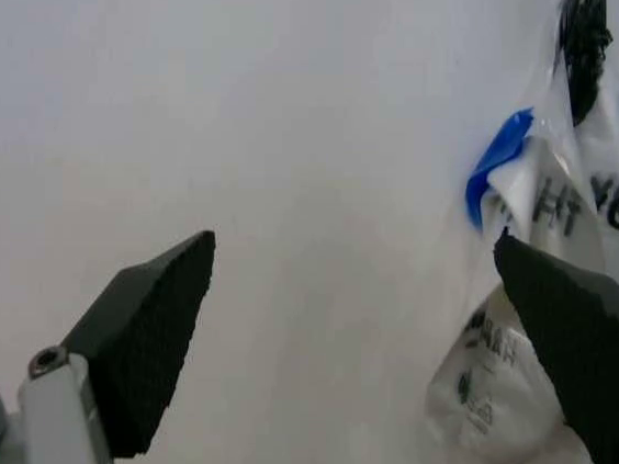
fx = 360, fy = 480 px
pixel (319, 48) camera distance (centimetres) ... 42.8
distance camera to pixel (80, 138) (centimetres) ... 45.7
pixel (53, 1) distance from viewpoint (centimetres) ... 43.3
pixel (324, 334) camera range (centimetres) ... 48.5
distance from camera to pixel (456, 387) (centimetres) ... 45.7
